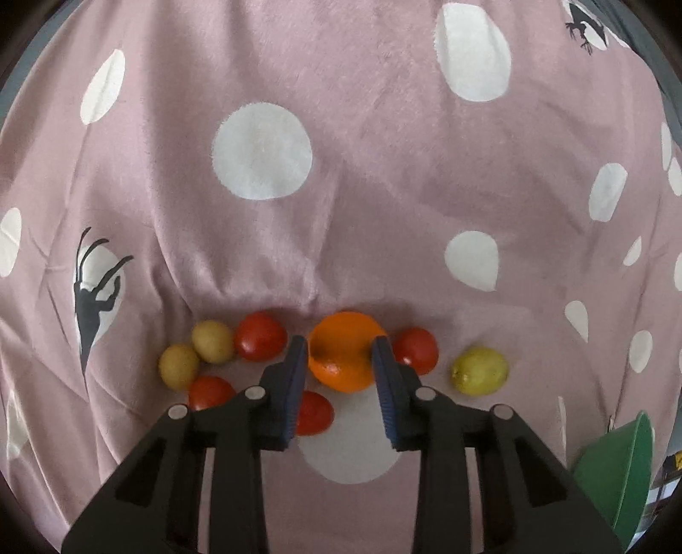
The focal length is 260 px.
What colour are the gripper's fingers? Black
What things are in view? Small round fruits, patterned cloth, black gripper, green object
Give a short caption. Gripper reaching for round fruit on cloth
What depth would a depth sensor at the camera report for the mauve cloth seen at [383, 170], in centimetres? About 17.4 centimetres from the camera.
